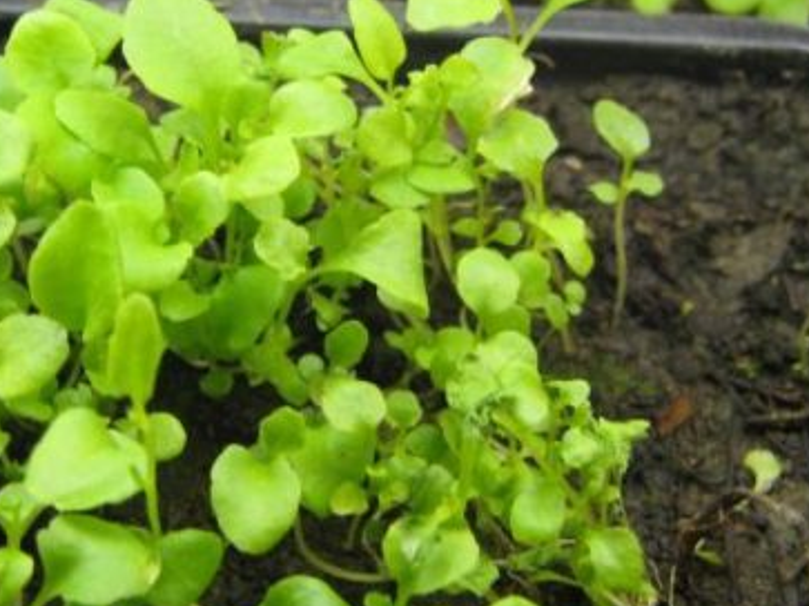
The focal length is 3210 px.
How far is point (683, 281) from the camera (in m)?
0.248
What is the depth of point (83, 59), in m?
0.224
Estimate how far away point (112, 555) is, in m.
0.206
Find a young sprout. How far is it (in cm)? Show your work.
Pixel: (622, 186)
Opposite edges: (618, 326), (625, 105)
Apparent span = √((625 - 618)² + (326 - 105)²) = 221 px
Real span ≈ 1.6 cm
Depth = focal length × real span / apparent span = 3210 × 1.6 / 221 = 23.2 cm
